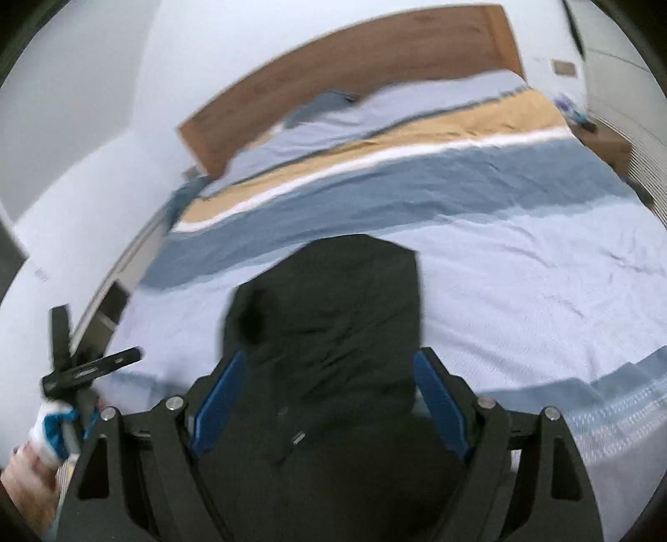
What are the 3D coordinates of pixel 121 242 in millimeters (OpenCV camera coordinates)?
(-1333, -258, 1214)

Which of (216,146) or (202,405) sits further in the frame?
(216,146)

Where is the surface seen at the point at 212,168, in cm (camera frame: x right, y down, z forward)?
(-73.9, -72.0, 136.6)

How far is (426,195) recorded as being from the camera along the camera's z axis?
0.469 meters

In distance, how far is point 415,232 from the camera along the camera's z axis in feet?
1.359

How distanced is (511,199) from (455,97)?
532 mm

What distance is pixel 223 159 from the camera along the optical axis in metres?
1.306

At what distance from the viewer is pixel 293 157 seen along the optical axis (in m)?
0.907

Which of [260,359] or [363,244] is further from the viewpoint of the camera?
[363,244]

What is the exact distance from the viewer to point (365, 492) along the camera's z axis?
0.165 meters

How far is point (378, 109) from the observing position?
751mm

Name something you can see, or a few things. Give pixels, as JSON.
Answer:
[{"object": "jacket", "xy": [334, 300]}]

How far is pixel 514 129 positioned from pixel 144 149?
2.096m

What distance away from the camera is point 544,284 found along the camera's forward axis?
0.248 metres

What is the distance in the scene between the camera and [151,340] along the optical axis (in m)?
0.567

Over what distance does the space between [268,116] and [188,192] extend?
66.4 cm

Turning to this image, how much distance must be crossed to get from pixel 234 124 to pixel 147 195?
0.834 meters

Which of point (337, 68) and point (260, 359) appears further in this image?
point (337, 68)
